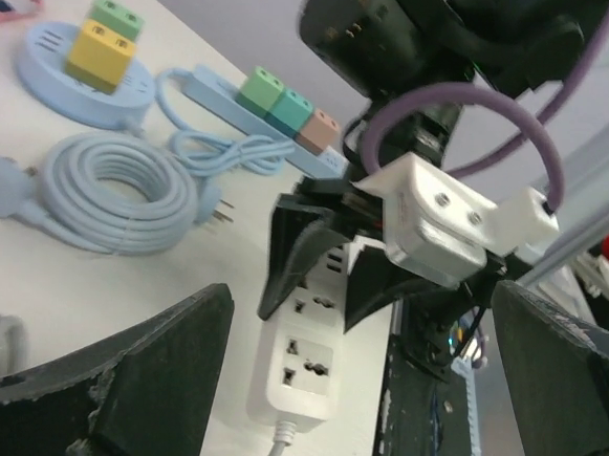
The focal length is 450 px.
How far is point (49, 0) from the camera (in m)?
0.47
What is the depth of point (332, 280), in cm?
33.3
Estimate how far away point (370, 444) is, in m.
0.38
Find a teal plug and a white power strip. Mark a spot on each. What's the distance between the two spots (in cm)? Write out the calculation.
Teal plug: pixel (290, 111), depth ≈ 54.6 cm
White power strip: pixel (297, 372), depth ≈ 27.8 cm
Offset in the image plane ≈ 23.8 cm
Depth offset = 54.6 - 27.8 = 26.8 cm
Straight-line distance = √(offset in the image plane² + depth offset²) = √(23.8² + 26.8²) = 35.8 cm
